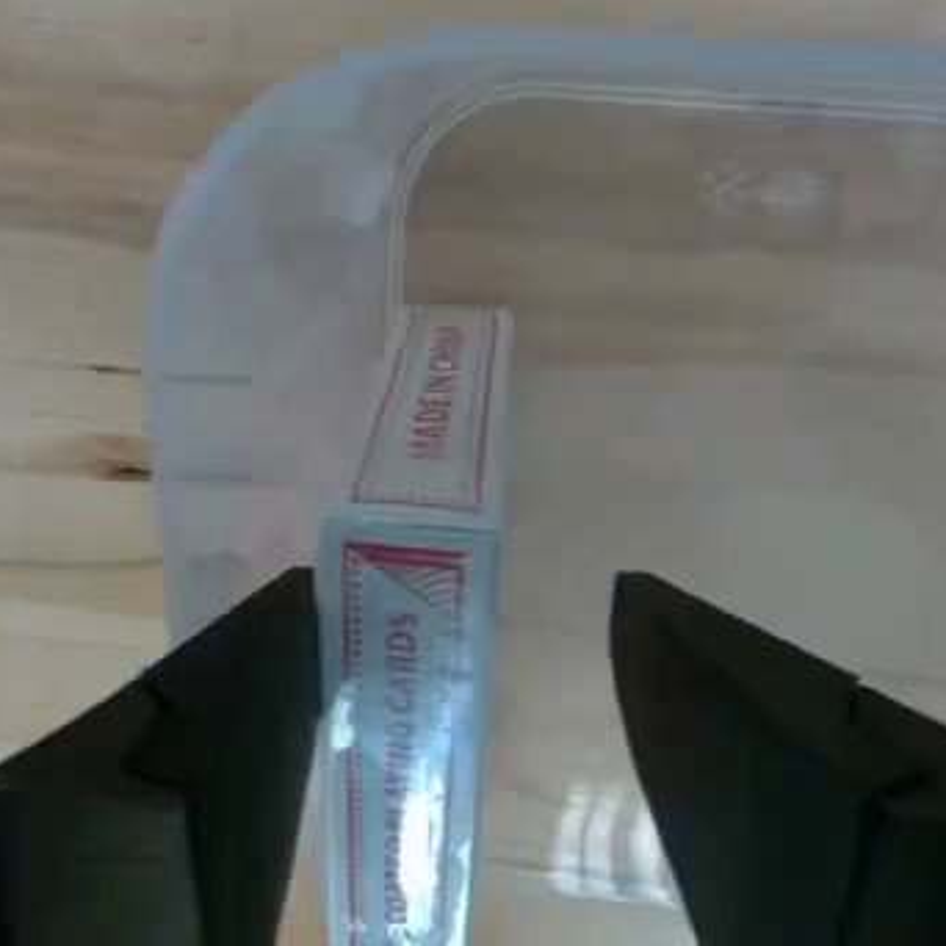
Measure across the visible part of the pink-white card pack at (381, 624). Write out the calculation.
Physical size ≈ 1.8 cm
Endpoints: (321, 621), (492, 632)
Size in pixels = √((492 - 321)² + (632 - 621)²) = 171 px
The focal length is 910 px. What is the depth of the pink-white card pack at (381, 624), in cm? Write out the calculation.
Depth = focal length · physical size / size in pixels = 910 · 1.8 / 171 = 9.6 cm
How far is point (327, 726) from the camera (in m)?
0.100
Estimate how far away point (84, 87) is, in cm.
14.5
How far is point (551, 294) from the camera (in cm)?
15.0
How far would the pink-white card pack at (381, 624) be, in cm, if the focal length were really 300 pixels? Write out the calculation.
Depth = focal length · physical size / size in pixels = 300 · 1.8 / 171 = 3.2 cm
